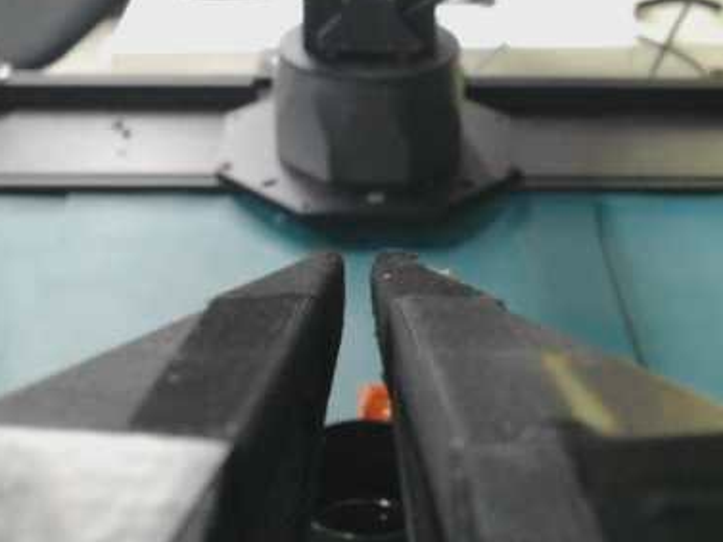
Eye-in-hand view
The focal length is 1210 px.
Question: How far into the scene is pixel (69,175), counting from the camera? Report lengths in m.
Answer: 0.844 m

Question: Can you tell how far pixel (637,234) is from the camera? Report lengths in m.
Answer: 0.772 m

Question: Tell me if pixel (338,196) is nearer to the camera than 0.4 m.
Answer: no

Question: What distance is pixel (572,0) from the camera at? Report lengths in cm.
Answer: 122.8 cm

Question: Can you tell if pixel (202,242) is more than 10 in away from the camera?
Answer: yes

